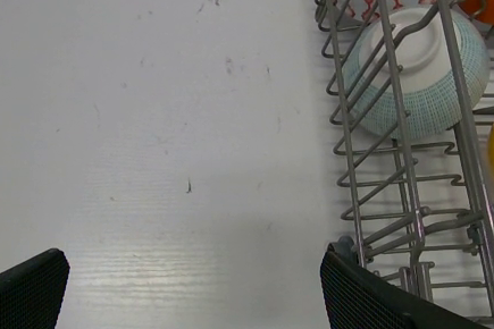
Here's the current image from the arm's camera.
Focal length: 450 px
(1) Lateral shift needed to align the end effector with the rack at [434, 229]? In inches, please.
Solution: 4.9 inches right
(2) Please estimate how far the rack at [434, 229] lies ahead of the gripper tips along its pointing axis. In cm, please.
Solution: 6.0 centimetres
